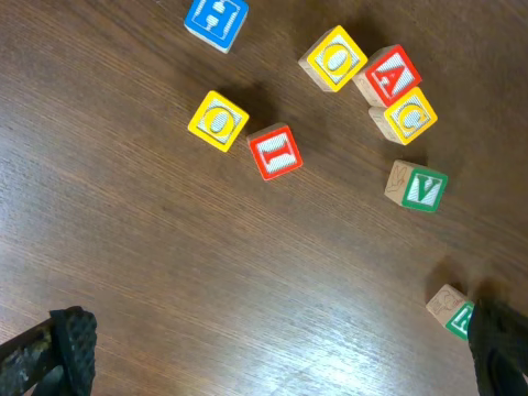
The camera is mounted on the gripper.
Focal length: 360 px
**The blue cube near (x=216, y=18) is the target. How far do I shift sideways and vertically to align?**
left: 33 millimeters, up: 76 millimeters

**Compute the distance along the gripper's forward axis from the finger tips to the blue cube near (x=216, y=18).**
approximately 173 millimeters

